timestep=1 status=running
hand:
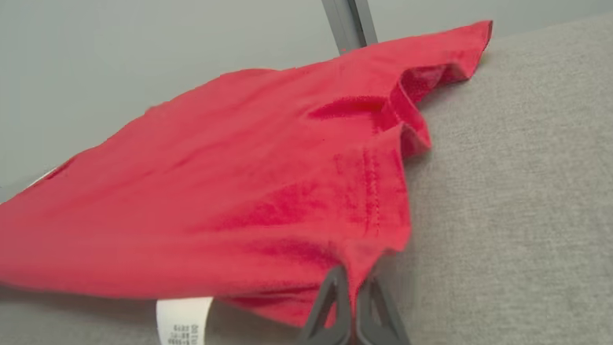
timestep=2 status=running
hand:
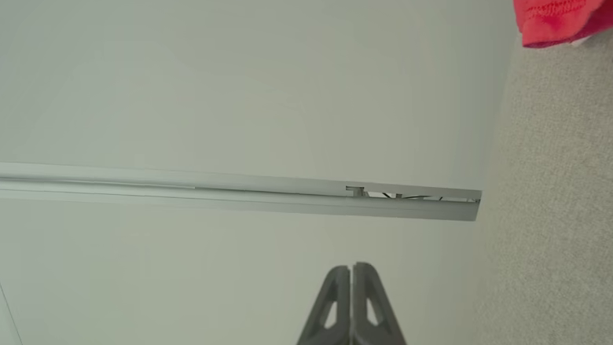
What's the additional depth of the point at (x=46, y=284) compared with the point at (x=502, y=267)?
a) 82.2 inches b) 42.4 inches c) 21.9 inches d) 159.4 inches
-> c) 21.9 inches
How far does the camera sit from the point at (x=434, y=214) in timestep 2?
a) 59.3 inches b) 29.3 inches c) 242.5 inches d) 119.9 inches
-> b) 29.3 inches
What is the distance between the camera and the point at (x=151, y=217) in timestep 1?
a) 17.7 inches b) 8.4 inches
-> b) 8.4 inches
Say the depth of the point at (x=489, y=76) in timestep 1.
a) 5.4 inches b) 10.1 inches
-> b) 10.1 inches
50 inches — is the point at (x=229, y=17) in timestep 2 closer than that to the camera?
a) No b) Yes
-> b) Yes
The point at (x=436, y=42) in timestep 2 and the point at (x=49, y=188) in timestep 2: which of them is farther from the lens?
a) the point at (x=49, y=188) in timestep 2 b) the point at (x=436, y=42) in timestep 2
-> a) the point at (x=49, y=188) in timestep 2
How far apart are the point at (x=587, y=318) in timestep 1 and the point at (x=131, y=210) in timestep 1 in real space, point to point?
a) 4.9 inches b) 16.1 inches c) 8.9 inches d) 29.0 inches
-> c) 8.9 inches
